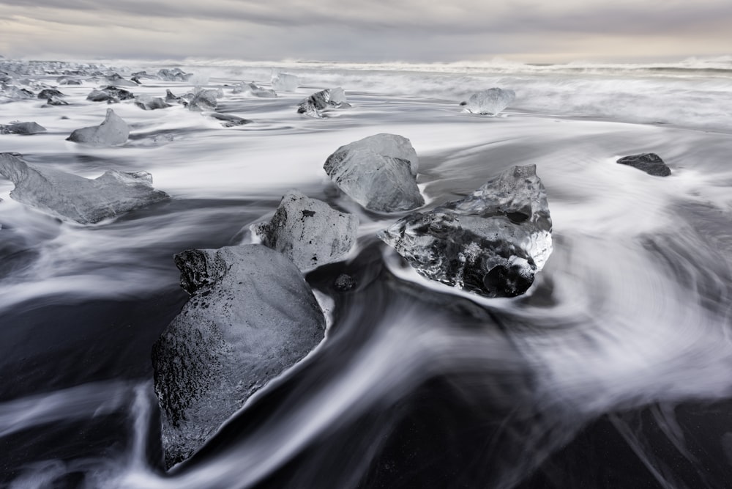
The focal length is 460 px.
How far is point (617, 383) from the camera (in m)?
1.581
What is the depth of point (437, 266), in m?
2.012
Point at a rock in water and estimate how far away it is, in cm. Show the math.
Location: (229, 339)
Edges: (165, 462), (279, 254)
Size in the image = sqrt((279 - 165)^2 + (462 - 254)^2) = 237 px
True size ≈ 76.0 cm
Depth = focal length * true size / size in the image = 460 * 76.0 / 237 = 147.5 cm
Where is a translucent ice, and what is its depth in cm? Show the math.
Location: (481, 237)
Edges: (400, 254), (550, 219)
Size in the image = sqrt((550 - 400)^2 + (254 - 219)^2) = 154 px
True size ≈ 66.3 cm
Depth = focal length * true size / size in the image = 460 * 66.3 / 154 = 198.0 cm
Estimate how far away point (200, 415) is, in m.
1.382
